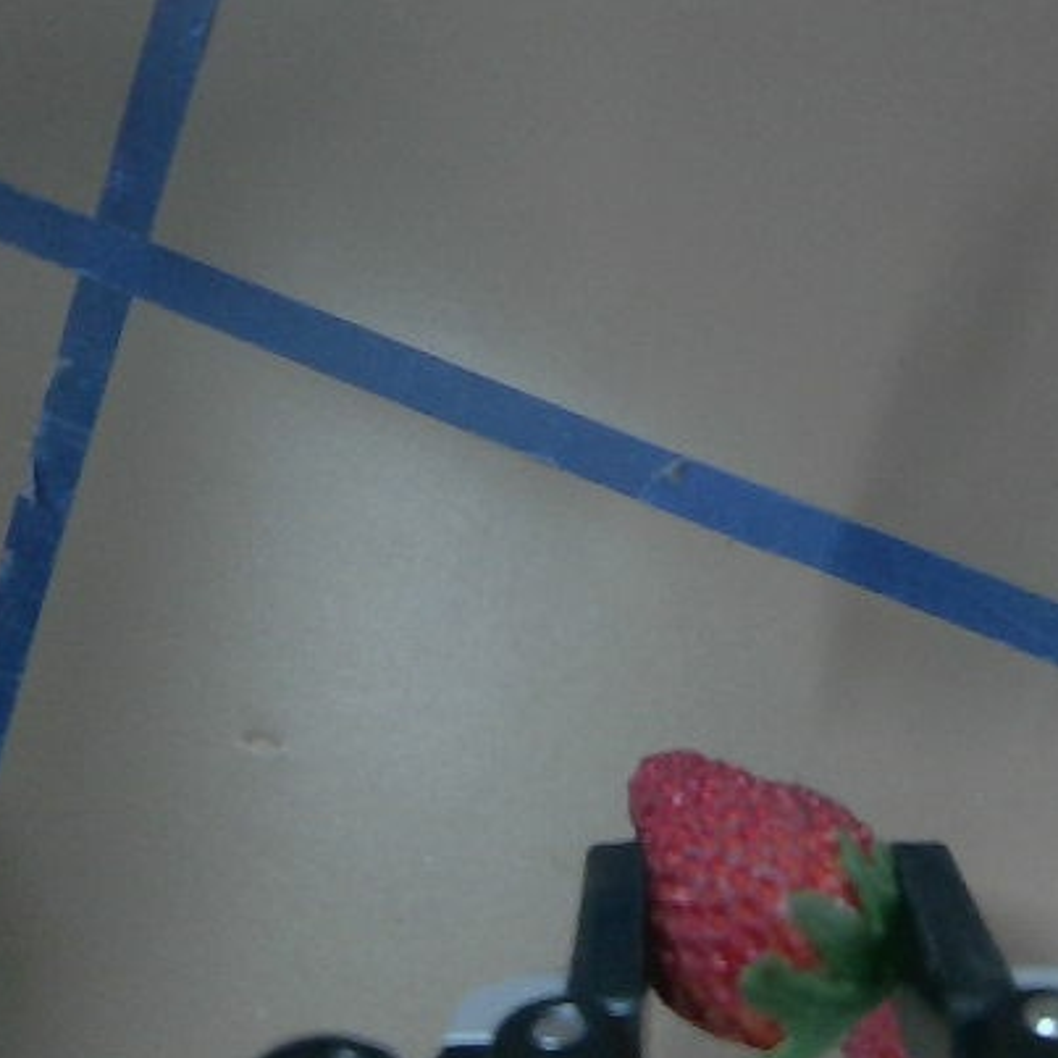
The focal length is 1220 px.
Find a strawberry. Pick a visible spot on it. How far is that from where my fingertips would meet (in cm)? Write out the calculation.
Where the fingertips would meet: pixel (768, 921), depth ≈ 16.0 cm
Strawberry: pixel (773, 896), depth ≈ 11.8 cm
Forward = object depth − fingertip depth = 11.8 − 16.0 = -4.2 cm
Right of the fingertips ≈ -0.3 cm
Down from the fingertips ≈ -1.8 cm
Total distance = √(forward² + right² + down²) = √((-4.2)² + (-0.3)² + (-1.8)²) = 4.6 cm
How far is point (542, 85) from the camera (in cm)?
19.0
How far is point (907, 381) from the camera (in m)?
0.193
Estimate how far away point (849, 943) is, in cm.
11.7
